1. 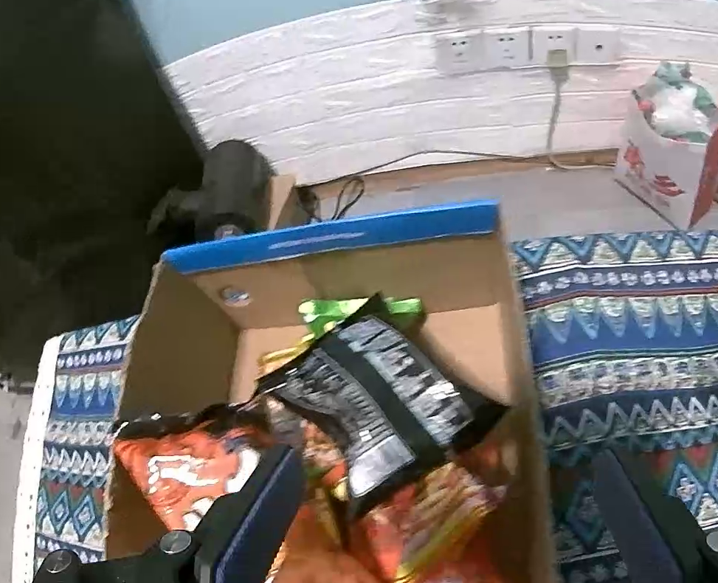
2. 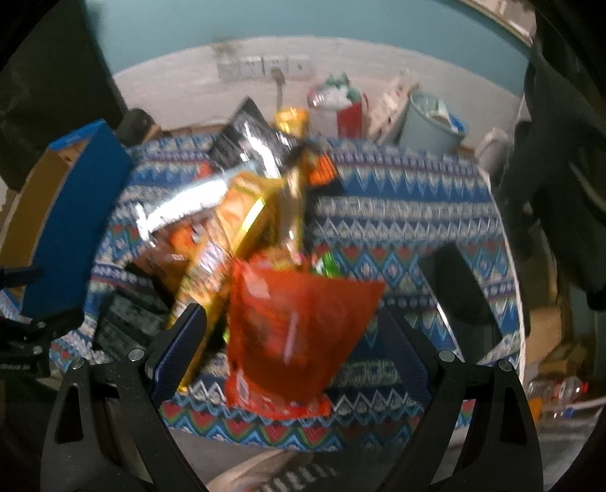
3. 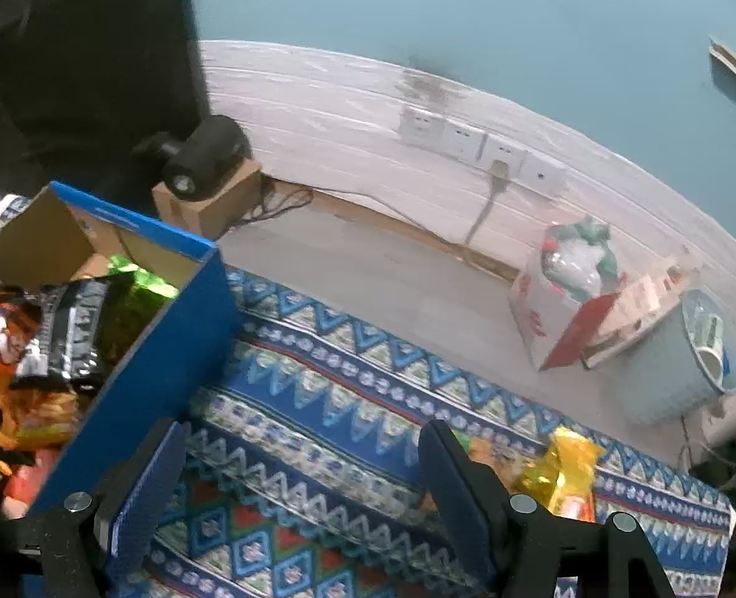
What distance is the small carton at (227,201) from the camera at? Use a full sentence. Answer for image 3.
Seen from the camera, the small carton at (227,201) lies at a depth of 85.6 cm.

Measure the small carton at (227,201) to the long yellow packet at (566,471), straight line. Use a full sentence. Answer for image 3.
The Euclidean distance from the small carton at (227,201) to the long yellow packet at (566,471) measures 86.3 cm.

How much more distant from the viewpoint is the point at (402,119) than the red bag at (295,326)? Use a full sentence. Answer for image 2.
The additional distance from the camera to the point at (402,119), beyond the red bag at (295,326), is 53.5 cm.

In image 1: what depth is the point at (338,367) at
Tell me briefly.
The point at (338,367) sits 22.0 cm from the camera.

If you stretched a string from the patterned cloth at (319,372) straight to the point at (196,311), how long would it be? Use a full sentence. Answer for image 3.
Between the patterned cloth at (319,372) and the point at (196,311), the distance is 11.2 cm.

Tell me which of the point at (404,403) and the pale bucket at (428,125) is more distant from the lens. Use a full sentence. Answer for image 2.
When the point at (404,403) and the pale bucket at (428,125) are compared by camera distance, the farther is the pale bucket at (428,125).

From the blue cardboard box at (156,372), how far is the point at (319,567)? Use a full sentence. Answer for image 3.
Measured point to point, the blue cardboard box at (156,372) and the point at (319,567) are 18.5 cm apart.

